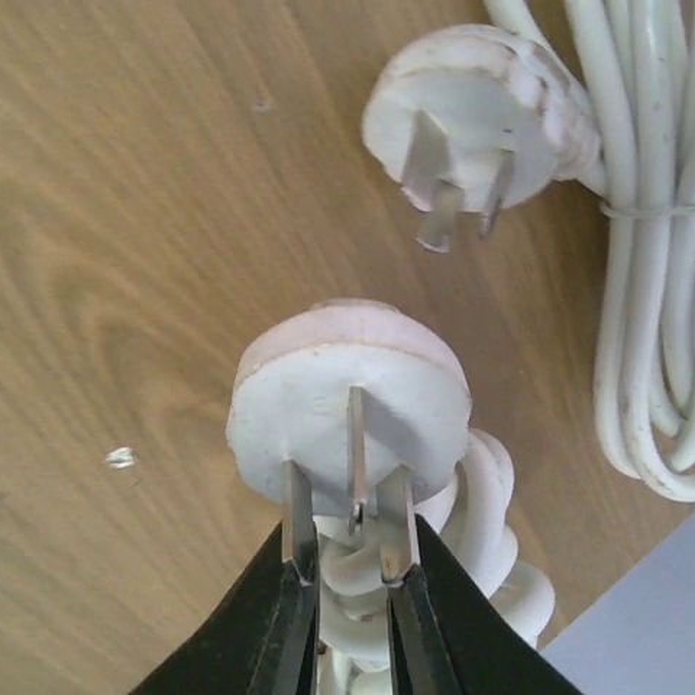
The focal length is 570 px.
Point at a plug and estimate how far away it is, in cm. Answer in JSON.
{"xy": [475, 119], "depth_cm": 9.3}
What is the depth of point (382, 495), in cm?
9.2
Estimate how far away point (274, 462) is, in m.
0.09
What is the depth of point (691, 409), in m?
0.15
